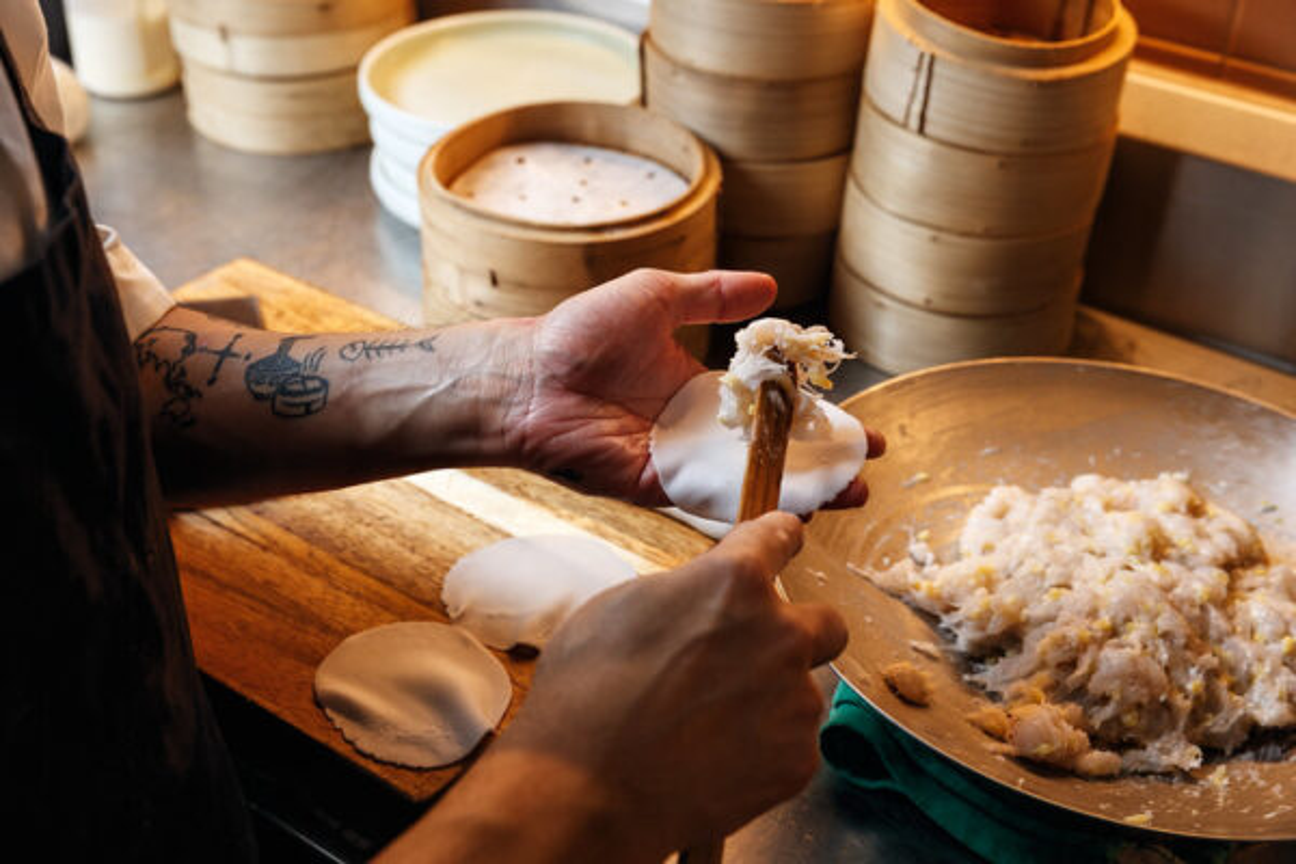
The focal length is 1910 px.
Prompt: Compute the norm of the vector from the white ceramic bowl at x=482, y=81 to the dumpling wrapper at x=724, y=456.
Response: ~50.9 cm

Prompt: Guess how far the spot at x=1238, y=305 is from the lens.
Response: ~119.2 cm

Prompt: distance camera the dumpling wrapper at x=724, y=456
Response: ~87.7 cm

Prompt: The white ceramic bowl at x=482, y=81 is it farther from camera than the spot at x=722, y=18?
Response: yep

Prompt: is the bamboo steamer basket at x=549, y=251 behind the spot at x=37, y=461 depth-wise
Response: yep

